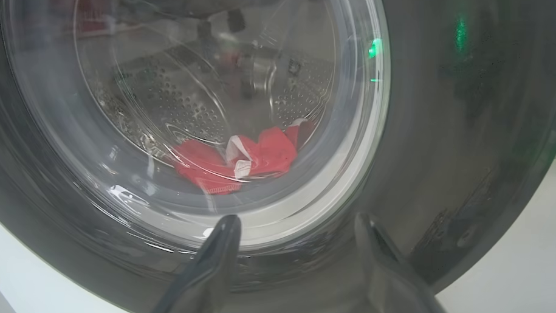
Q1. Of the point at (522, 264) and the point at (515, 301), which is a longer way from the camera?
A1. the point at (522, 264)

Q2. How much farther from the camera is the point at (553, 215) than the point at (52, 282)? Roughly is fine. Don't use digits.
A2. fifty-one centimetres

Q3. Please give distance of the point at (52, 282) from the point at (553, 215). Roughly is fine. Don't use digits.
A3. one hundred thirty-three centimetres

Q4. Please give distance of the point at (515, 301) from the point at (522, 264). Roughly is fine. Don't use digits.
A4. sixteen centimetres

